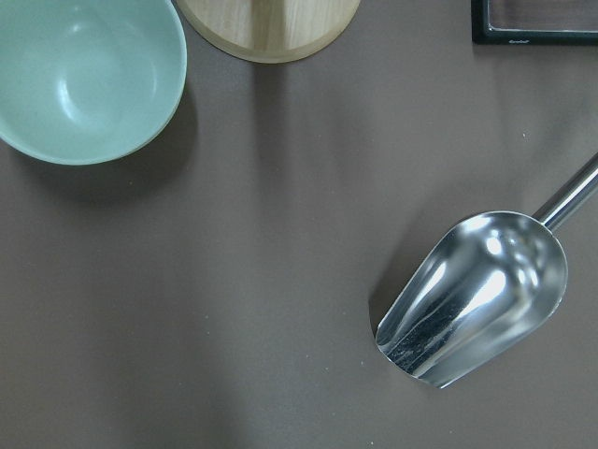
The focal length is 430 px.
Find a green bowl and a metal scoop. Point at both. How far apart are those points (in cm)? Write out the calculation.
Green bowl: pixel (84, 74), depth ~ 31.3 cm
Metal scoop: pixel (477, 298), depth ~ 32.7 cm
Offset in the image plane ~ 33.5 cm
Depth offset = 32.7 - 31.3 = 1.4 cm
Distance = sqrt(offset in the image plane**2 + depth offset**2) = sqrt(33.5**2 + 1.4**2) = 33.5 cm
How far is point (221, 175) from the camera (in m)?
0.33
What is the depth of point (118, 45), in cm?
31.4
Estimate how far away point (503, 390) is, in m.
0.35
